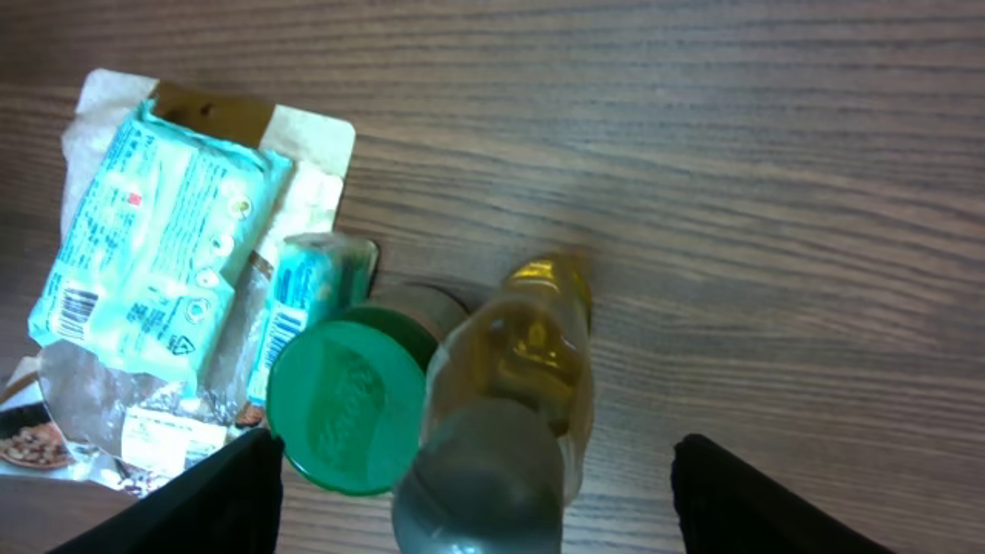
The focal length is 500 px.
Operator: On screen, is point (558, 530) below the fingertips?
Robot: Yes.
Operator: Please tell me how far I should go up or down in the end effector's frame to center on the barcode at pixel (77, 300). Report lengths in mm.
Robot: The gripper should go 33 millimeters down.
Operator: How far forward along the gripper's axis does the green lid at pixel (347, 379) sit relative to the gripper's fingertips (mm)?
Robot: Approx. 72 millimeters.
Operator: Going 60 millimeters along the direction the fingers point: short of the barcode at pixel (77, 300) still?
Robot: yes
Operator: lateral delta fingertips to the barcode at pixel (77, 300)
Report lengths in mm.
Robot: Something like 188 millimeters left.
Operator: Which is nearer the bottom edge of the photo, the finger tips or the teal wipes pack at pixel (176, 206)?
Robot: The finger tips are nearer the bottom of the photo than the teal wipes pack at pixel (176, 206).
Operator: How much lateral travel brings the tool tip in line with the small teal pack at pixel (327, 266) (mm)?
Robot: Approximately 68 millimeters left.
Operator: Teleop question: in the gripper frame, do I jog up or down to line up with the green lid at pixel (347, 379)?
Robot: Move the gripper down.
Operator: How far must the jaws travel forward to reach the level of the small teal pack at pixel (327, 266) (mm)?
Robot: About 118 millimeters along the axis.
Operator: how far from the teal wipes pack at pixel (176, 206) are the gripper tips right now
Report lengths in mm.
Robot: approx 206 millimeters
